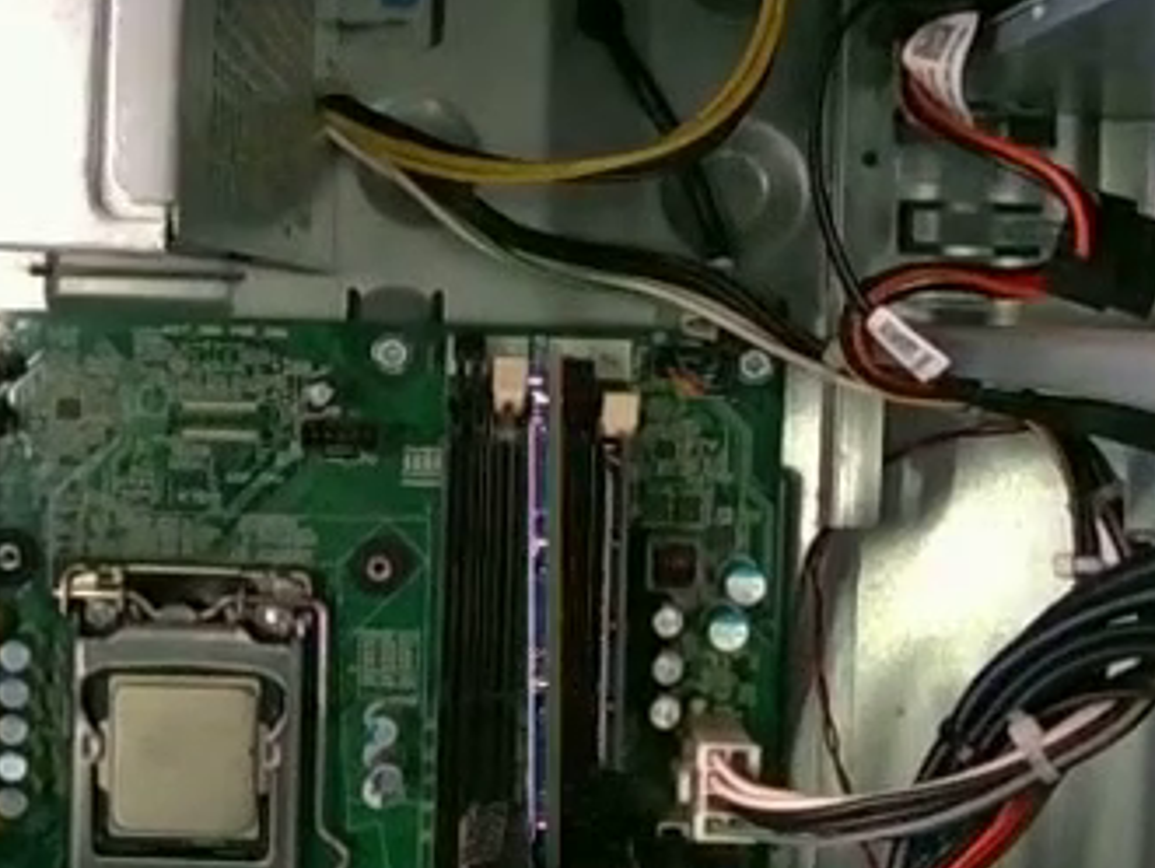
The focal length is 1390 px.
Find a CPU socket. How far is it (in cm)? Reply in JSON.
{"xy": [190, 652], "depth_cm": 27.4}
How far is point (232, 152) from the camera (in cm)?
17.1
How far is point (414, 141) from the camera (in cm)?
26.0
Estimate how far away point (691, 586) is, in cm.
27.3
